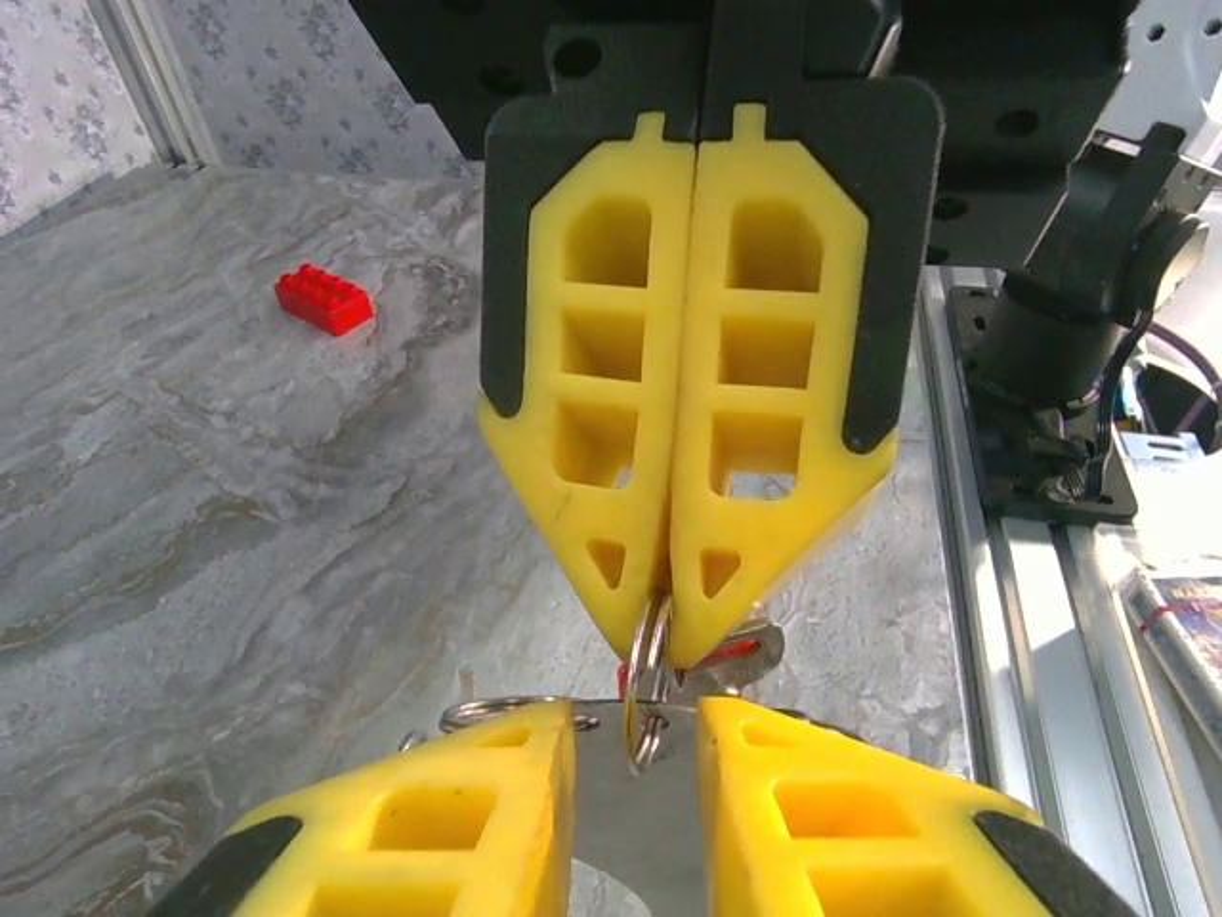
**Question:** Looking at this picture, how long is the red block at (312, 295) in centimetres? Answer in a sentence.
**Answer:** The span of the red block at (312, 295) along its longest direction is 6.9 centimeters.

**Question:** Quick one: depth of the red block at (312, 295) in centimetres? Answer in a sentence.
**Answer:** The red block at (312, 295) is at a depth of 49.2 centimeters.

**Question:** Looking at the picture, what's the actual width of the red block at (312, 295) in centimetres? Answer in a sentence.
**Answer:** The real width of the red block at (312, 295) is roughly 3.6 centimeters.

